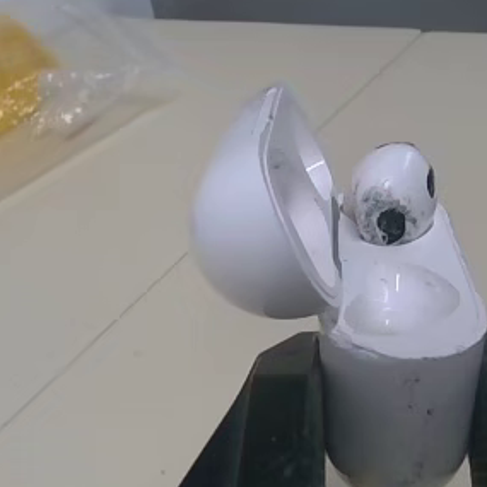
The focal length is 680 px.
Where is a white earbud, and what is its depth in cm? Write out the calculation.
Pixel: (393, 202)
Opposite edges: (352, 194), (434, 194)
Apparent size = 434 - 352 = 82 px
True size: about 1.1 cm
Distance from the camera = focal length * true size / apparent size = 680 * 1.1 / 82 = 9.1 cm
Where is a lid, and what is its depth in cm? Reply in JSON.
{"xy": [264, 245], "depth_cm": 7.3}
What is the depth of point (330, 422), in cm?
8.4
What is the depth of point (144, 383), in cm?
27.3
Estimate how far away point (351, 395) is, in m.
0.078
